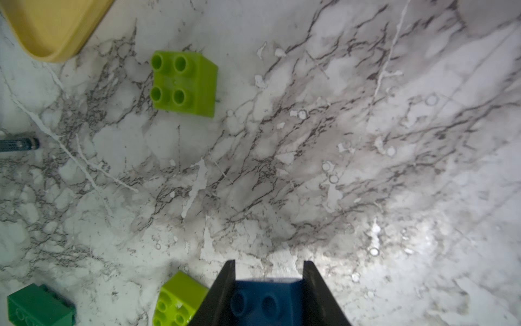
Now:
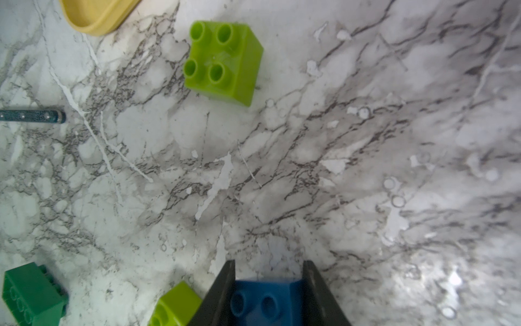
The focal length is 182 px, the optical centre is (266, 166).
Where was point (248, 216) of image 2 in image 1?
[226, 207]
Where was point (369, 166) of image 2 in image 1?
[310, 155]
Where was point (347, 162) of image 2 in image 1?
[295, 154]
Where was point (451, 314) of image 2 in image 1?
[376, 252]
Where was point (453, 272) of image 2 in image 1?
[374, 223]
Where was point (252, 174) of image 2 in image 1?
[224, 173]
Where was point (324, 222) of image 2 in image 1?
[284, 203]
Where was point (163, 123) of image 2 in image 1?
[139, 139]
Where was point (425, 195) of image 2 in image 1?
[351, 171]
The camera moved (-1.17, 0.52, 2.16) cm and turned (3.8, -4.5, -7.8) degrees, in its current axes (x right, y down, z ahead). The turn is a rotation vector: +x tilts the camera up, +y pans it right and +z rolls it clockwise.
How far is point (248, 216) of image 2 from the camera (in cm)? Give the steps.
In image 1: (226, 207)
Lens distortion: small
With the camera's turn undone = (226, 207) rotated by (-3.8, 4.5, 7.8) degrees = (234, 214)
Disparity in x = 234 − 248 = -14 px
Pixels from centre = 234 − 266 = -32 px
Depth = (focal length × move right − pixels from centre × move ahead) / disparity = (182 × (-1.17) − (-32) × 2.16) / (-14) = (-212.94 − (-69.12)) / (-14) = -143.82 / (-14) = 10.3 cm
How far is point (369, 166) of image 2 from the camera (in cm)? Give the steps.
In image 1: (310, 155)
Lens distortion: small
With the camera's turn undone = (310, 155) rotated by (-3.8, 4.5, 7.8) degrees = (326, 174)
Disparity in x = 326 − 369 = -43 px
Pixels from centre = 326 − 266 = 60 px
Depth = (focal length × move right − pixels from centre × move ahead) / disparity = (182 × (-1.17) − 60 × 2.16) / (-43) = (-212.94 − 129.6) / (-43) = -342.54 / (-43) = 8.0 cm
